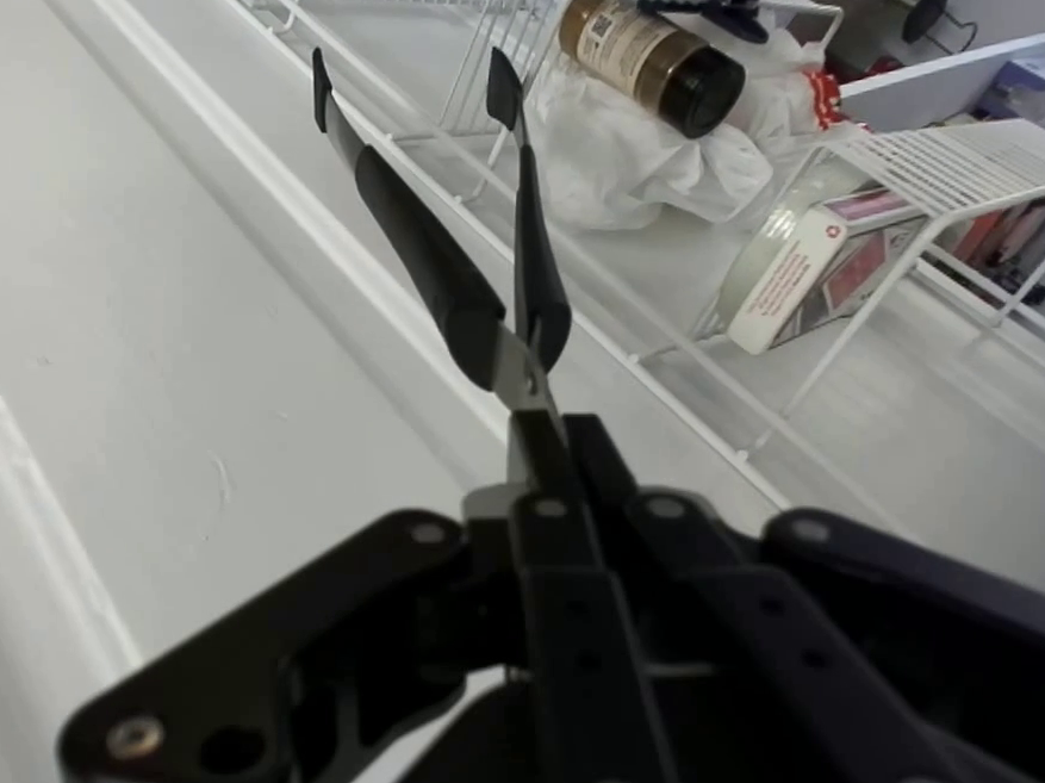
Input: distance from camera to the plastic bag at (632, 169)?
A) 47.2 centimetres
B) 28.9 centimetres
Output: A)
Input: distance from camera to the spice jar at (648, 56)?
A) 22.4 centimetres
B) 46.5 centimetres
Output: B)
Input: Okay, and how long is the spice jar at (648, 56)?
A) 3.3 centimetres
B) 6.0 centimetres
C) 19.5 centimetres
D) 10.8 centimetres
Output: D)
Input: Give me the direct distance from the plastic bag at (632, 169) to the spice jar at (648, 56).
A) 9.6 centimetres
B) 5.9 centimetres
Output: B)
